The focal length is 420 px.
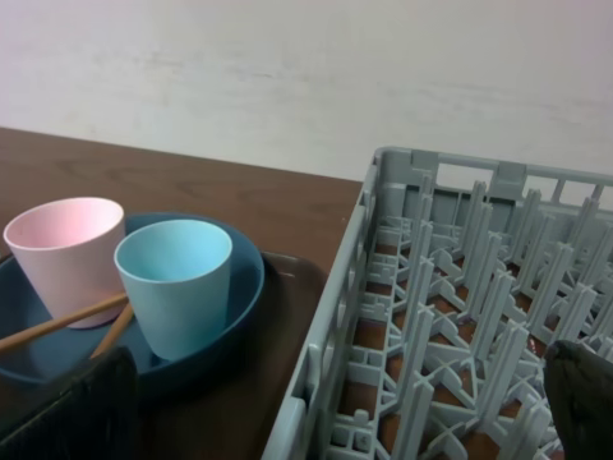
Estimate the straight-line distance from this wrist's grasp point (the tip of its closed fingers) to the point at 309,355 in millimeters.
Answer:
107

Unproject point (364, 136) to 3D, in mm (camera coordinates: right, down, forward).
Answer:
(82, -132, 577)

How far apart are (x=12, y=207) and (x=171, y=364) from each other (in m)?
0.383

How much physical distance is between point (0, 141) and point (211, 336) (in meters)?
0.626

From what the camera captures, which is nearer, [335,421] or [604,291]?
[335,421]

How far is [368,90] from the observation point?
54.6 cm

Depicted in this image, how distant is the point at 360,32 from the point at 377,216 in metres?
0.243

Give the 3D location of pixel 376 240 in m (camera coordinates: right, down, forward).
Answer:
(0.076, 0.012, 0.445)

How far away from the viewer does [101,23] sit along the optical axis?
0.612 metres

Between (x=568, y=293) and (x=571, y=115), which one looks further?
(x=571, y=115)

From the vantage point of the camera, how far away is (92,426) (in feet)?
0.270

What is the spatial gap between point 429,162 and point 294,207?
0.593 ft

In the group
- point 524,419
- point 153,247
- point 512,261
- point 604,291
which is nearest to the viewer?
point 524,419

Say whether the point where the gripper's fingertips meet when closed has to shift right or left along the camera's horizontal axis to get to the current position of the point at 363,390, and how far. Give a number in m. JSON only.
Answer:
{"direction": "right", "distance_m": 0.034}

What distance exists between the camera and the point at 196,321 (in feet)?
0.921

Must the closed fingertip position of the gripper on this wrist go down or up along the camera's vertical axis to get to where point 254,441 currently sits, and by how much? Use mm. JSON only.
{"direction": "down", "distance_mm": 98}

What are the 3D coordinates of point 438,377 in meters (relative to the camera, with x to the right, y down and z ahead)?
(0.093, 0.103, 0.285)

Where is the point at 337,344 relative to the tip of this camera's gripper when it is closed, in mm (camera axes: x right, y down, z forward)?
(13, 32, 148)

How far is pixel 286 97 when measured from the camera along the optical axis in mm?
583

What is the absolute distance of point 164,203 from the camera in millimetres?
534

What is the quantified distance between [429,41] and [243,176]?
1.018 feet

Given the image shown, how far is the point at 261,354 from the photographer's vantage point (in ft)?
1.058

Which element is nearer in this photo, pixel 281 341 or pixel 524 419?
pixel 524 419

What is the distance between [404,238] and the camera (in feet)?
1.483

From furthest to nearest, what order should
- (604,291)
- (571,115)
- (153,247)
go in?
(571,115)
(604,291)
(153,247)

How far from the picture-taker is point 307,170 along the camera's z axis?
628 mm

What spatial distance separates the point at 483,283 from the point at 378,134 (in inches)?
11.50
